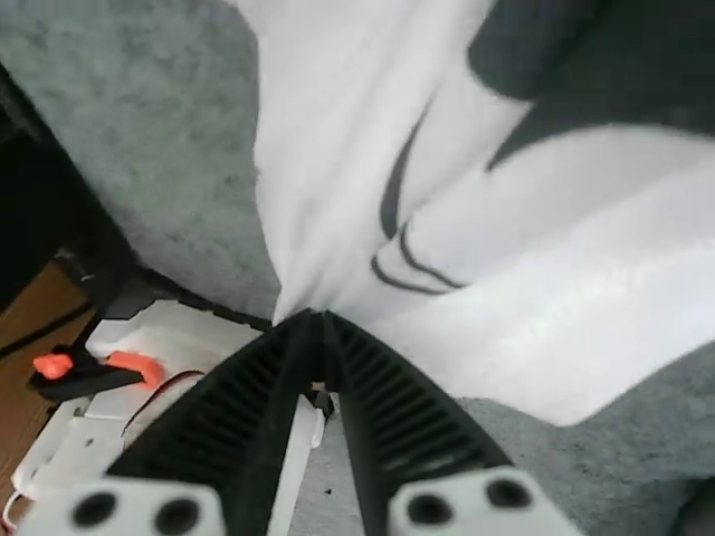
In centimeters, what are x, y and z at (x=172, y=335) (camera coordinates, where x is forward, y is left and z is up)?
(19.2, 6.7, -2.8)

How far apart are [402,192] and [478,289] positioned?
0.142 feet

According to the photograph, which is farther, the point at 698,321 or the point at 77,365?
the point at 77,365

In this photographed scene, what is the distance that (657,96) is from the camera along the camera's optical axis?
0.11m

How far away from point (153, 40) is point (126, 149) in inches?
1.47

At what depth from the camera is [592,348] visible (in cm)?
16.9

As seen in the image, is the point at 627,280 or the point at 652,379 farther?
the point at 652,379

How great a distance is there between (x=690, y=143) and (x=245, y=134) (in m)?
0.11

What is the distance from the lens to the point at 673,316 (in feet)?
0.51

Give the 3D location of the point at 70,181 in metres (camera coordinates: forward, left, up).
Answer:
(0.162, 0.089, 0.026)

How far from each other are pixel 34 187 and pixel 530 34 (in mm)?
143

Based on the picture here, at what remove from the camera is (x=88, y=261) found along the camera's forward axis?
0.619 feet

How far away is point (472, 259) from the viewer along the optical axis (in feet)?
0.50

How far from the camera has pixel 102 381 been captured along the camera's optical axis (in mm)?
203

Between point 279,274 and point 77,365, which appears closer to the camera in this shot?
point 279,274

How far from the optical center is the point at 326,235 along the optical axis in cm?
15.3

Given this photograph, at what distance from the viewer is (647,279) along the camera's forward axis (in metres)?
0.15

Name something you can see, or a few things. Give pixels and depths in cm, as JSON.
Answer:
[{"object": "white shirt", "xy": [447, 280], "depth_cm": 16.0}]
